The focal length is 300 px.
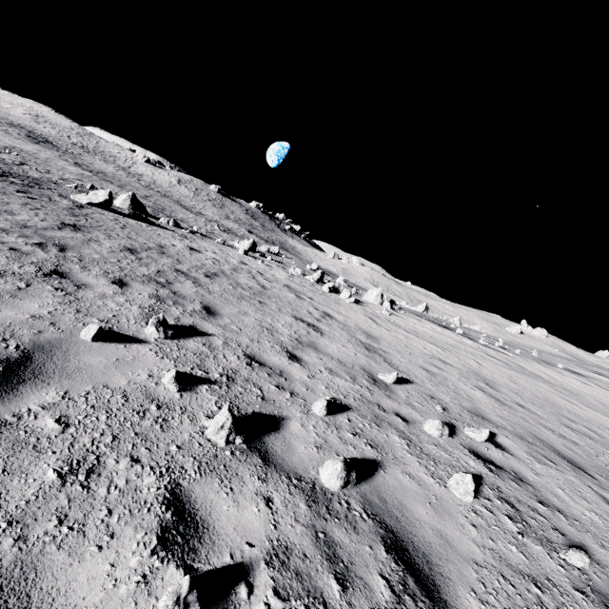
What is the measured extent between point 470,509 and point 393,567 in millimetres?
1680

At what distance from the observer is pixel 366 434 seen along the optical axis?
4375mm

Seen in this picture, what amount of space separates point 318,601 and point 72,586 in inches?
58.8

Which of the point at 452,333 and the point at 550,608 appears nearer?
the point at 550,608

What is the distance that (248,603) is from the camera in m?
1.91

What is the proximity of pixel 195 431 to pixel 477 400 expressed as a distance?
7489mm

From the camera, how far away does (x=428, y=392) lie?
23.6ft

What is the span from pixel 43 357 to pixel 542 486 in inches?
284

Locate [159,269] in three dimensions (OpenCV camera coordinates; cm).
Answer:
(-432, -103, 906)

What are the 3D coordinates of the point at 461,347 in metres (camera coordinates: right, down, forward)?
(7.51, 2.08, 14.61)

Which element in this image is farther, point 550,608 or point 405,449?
point 405,449

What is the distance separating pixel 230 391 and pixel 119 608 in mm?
2514

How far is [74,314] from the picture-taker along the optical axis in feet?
15.0

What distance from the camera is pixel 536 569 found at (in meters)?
3.09

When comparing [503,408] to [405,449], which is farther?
[503,408]

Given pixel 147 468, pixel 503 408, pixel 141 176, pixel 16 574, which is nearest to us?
pixel 16 574

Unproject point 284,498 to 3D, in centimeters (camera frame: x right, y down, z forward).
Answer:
(-18, 177, 278)

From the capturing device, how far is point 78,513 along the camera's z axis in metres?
2.04

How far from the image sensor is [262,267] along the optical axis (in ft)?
63.1

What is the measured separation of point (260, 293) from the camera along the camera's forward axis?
36.3ft

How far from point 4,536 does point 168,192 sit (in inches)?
2962

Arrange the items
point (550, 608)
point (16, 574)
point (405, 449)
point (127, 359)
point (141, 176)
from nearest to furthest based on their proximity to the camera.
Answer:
point (16, 574) → point (550, 608) → point (127, 359) → point (405, 449) → point (141, 176)

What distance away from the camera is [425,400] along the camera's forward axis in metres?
6.62
